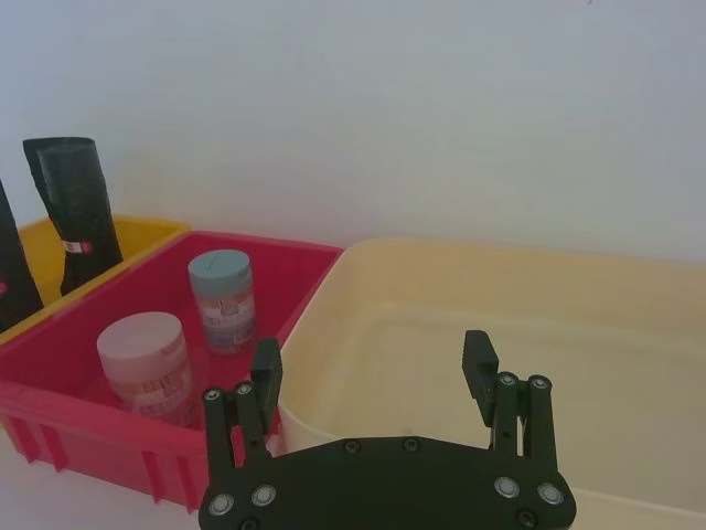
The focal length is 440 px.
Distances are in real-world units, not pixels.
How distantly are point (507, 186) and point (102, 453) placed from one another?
355 millimetres

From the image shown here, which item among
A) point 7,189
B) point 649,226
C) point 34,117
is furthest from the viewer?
point 7,189

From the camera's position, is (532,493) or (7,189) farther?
(7,189)

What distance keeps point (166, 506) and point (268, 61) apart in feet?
1.187

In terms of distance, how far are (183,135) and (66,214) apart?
0.472 ft

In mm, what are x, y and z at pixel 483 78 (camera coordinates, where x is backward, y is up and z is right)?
(-347, 150, 104)

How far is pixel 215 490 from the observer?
0.348 feet

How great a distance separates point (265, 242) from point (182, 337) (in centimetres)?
17.0

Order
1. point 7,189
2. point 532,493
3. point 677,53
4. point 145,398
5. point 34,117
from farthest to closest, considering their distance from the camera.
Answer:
point 7,189, point 34,117, point 677,53, point 145,398, point 532,493

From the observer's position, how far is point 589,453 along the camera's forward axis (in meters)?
0.280

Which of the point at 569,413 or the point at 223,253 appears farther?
the point at 223,253

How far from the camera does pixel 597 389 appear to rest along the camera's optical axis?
1.074ft

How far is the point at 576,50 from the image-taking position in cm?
31.8

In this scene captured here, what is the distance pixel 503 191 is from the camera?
381 millimetres

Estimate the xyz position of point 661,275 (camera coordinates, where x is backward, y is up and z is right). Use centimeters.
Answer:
(-34.8, -0.9, 24.8)

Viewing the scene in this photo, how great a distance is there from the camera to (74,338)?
0.321 metres

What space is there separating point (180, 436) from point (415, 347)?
0.215 meters

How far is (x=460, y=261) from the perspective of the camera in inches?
15.41

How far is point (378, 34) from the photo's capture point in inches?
14.08

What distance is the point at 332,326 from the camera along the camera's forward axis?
35.5cm

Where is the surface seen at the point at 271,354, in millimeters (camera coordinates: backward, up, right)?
(-163, -34, -31)

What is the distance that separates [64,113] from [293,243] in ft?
1.074

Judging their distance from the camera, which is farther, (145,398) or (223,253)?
(223,253)
